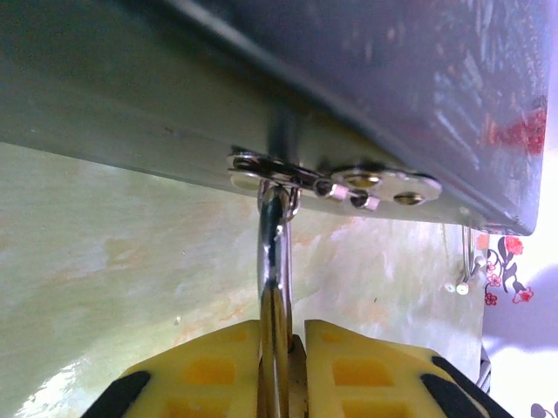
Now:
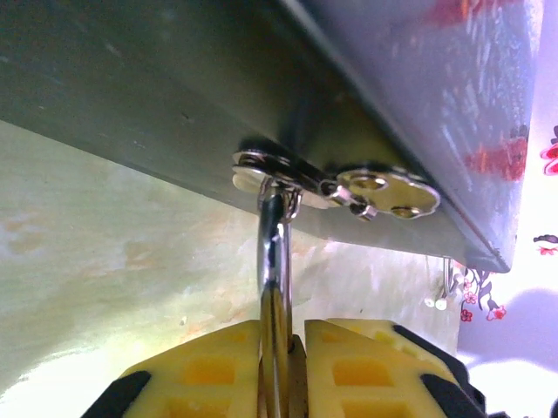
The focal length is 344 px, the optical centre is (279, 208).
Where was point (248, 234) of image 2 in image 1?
[245, 226]
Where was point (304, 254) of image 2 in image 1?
[308, 244]
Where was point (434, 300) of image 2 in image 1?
[455, 285]
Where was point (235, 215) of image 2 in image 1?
[229, 206]
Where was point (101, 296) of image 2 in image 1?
[82, 299]
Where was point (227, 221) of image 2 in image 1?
[219, 213]
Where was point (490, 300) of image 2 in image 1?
[515, 281]
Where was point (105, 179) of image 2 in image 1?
[76, 174]
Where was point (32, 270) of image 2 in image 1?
[0, 275]
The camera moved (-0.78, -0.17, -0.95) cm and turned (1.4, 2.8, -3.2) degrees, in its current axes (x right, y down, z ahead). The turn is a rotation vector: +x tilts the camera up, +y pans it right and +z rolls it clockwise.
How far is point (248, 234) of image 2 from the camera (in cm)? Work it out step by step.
Same point in image 1: (245, 226)
Lens distortion: small
Corrected for the turn = (245, 226) rotated by (-1.4, -2.8, 3.2) degrees = (227, 232)
Shift in x = 227 − 248 = -21 px
Pixels from centre = 227 − 279 = -52 px
Depth = (focal length × move right − pixels from centre × move ahead) ÷ shift = (344 × (-0.78) − (-52) × (-0.95)) ÷ (-21) = (-268.32 − 49.4) ÷ (-21) = -317.72 ÷ (-21) = 15.1 cm
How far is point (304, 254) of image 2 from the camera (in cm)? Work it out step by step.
Same point in image 1: (308, 244)
Lens distortion: small
Corrected for the turn = (308, 244) rotated by (-1.4, -2.8, 3.2) degrees = (289, 254)
Shift in x = 289 − 304 = -15 px
Pixels from centre = 289 − 279 = 10 px
Depth = (focal length × move right − pixels from centre × move ahead) ÷ shift = (344 × (-0.78) − 10 × (-0.95)) ÷ (-15) = (-268.32 − (-9.5)) ÷ (-15) = -258.82 ÷ (-15) = 17.3 cm
